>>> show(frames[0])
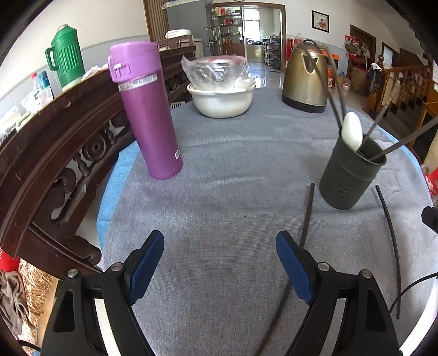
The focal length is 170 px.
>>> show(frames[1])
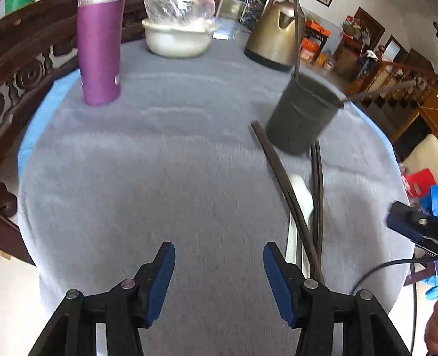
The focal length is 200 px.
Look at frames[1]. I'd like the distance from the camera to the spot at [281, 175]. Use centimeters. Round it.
approximately 24 cm
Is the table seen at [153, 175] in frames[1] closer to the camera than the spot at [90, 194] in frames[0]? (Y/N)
Y
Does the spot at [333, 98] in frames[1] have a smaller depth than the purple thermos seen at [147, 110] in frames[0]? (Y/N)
N
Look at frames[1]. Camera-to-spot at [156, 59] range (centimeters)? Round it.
approximately 37 cm
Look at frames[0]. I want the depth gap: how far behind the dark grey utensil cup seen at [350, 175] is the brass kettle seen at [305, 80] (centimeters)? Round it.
approximately 19 cm
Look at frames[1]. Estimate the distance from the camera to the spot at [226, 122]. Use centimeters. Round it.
approximately 28 cm
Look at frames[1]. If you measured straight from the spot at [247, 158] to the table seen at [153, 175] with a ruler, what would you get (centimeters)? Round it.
approximately 12 cm
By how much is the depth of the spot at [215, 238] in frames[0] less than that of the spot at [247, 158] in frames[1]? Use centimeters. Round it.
4 cm
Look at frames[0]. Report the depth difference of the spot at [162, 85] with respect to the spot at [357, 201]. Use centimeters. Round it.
approximately -3 cm
